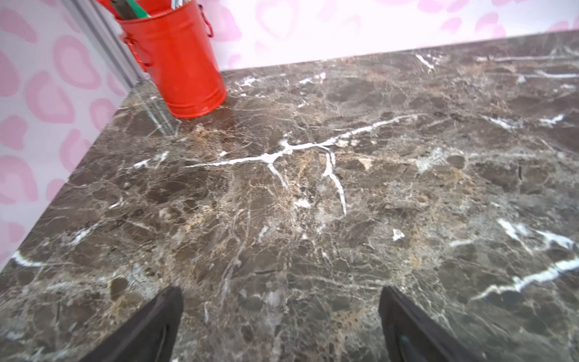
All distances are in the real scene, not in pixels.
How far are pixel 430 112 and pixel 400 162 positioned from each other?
8.9 cm

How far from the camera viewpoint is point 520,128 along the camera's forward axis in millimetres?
232

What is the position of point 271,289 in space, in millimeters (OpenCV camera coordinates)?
(-15, 78, 163)

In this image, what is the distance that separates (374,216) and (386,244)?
0.94 inches

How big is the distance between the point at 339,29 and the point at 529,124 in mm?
275

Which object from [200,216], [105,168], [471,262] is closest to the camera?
[471,262]

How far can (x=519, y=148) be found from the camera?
21.8 cm

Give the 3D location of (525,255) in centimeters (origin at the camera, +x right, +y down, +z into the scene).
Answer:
(17.3, 5.1, 16.4)

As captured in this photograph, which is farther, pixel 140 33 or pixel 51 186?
pixel 51 186

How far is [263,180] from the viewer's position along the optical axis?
0.223 metres

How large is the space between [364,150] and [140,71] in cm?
42.2

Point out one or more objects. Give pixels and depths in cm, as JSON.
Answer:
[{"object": "red pencil cup", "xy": [180, 56], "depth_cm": 23.8}]

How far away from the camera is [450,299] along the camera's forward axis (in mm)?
152

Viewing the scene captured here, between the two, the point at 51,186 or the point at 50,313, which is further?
the point at 51,186

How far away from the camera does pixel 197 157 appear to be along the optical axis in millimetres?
250

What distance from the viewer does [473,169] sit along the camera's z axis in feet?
0.685

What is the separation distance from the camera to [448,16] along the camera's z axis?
1.129ft

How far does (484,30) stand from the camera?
14.17 inches
